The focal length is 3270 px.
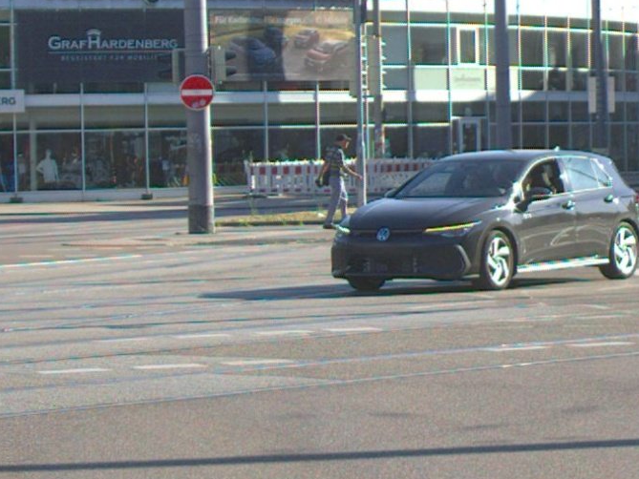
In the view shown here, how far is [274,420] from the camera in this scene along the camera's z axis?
18604 millimetres

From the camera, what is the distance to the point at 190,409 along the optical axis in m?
19.2

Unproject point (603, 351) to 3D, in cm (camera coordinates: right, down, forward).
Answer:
(205, 81, 2372)

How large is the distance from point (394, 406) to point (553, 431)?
5.73 feet

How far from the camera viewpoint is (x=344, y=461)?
16552mm

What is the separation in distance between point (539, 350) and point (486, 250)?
31.3ft

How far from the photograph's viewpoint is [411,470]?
52.7ft

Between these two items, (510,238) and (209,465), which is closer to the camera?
(209,465)

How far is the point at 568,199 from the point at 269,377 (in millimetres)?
13272

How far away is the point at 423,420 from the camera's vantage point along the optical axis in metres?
18.7

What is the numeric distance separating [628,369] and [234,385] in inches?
109

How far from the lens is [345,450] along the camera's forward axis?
1695 cm

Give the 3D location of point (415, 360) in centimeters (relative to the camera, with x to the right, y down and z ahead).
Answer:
(68, 84, 2305)

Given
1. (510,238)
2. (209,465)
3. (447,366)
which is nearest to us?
(209,465)

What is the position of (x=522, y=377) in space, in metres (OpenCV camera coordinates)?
(1.32, 0.89, 21.20)

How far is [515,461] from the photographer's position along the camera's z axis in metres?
16.6

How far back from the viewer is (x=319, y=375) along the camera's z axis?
21853 millimetres

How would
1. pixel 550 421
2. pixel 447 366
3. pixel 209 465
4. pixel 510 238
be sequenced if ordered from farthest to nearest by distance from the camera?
pixel 510 238
pixel 447 366
pixel 550 421
pixel 209 465

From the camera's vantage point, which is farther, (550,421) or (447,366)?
(447,366)

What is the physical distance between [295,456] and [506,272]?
16884 millimetres

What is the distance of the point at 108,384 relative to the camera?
21.3 meters

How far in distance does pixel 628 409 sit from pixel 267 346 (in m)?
6.16

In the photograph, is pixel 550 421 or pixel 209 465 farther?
pixel 550 421
